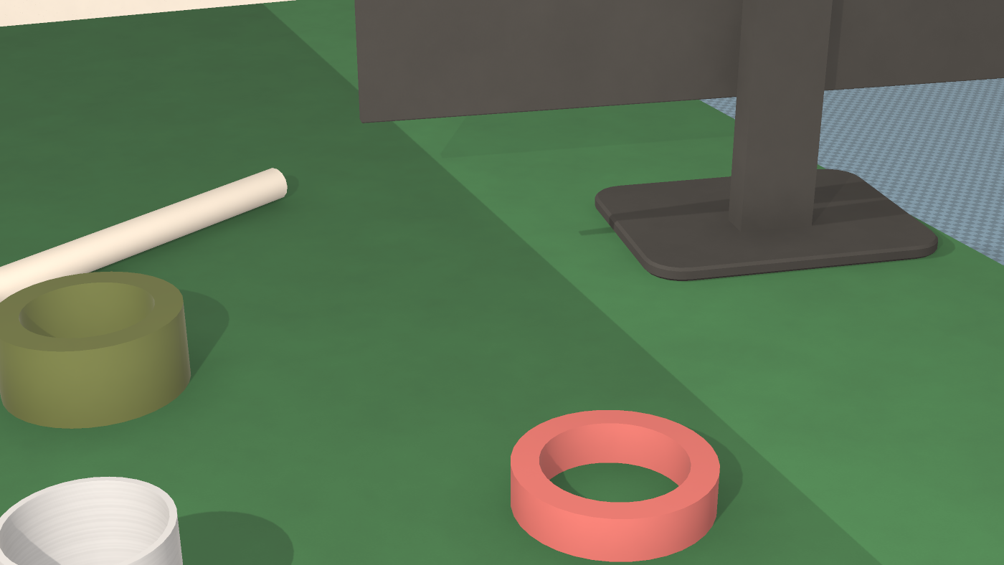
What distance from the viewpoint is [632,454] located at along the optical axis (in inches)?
29.66

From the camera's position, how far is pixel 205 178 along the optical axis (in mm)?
1165

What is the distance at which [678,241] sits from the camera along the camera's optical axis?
1.013m

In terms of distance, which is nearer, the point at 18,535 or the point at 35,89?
the point at 18,535

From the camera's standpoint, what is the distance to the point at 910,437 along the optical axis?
782mm

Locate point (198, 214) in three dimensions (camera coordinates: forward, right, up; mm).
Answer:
(1044, -223, 50)

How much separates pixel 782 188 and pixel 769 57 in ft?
0.326

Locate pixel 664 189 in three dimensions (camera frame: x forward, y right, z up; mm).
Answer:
(1110, 127, 72)

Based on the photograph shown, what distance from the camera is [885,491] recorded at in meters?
0.731

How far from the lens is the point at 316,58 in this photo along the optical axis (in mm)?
1506

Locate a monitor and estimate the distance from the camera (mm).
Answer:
[691, 64], 997 mm

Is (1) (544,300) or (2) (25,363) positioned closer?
(2) (25,363)

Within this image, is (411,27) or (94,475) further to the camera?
(411,27)

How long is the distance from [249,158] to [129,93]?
0.804ft

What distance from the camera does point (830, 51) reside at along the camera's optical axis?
1.017 metres

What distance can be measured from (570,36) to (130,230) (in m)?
0.336

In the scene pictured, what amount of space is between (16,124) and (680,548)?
2.812ft

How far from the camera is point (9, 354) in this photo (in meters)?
0.786
